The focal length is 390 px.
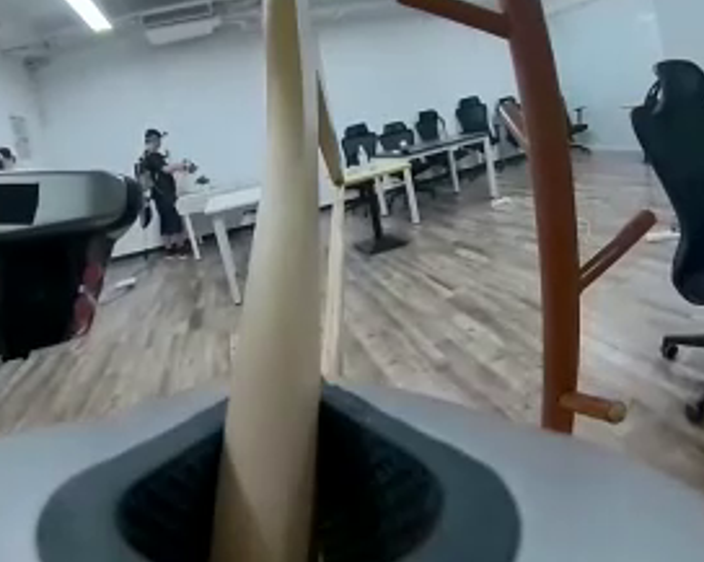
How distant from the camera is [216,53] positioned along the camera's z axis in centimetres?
418.3

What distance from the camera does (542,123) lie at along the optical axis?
267 mm

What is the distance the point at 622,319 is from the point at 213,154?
4.516m

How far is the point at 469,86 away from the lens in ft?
17.676

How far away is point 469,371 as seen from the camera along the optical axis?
1.714 meters

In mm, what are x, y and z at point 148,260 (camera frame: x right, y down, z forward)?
(-2483, -172, 4449)

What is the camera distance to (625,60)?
14.501ft

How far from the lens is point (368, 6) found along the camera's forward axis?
4418 mm

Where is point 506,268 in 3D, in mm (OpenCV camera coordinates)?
(1021, -60, 2588)

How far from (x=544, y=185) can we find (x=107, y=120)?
17.285ft

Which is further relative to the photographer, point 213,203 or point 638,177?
point 638,177

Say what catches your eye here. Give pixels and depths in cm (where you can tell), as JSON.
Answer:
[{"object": "rack", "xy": [506, 32], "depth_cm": 24.8}, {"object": "hanger", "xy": [278, 236]}]

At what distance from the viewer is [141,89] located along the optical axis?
403.7cm

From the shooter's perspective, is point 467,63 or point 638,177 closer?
point 638,177

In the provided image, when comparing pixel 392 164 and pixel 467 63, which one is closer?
pixel 392 164

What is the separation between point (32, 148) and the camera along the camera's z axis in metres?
3.590

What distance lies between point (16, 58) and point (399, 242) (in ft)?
16.575

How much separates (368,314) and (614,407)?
2.129m
